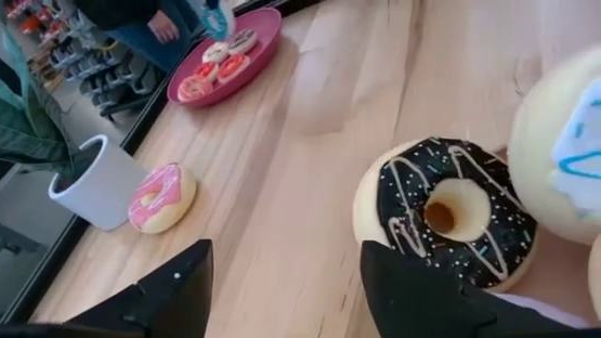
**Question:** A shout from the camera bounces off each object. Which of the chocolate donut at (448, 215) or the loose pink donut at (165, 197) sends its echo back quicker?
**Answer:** the chocolate donut

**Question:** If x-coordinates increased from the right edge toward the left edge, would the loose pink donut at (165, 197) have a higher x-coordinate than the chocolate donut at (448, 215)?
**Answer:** yes

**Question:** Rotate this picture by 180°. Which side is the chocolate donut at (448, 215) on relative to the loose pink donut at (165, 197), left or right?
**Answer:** left

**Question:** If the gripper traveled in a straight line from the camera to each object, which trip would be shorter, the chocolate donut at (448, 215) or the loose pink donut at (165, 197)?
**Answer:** the chocolate donut

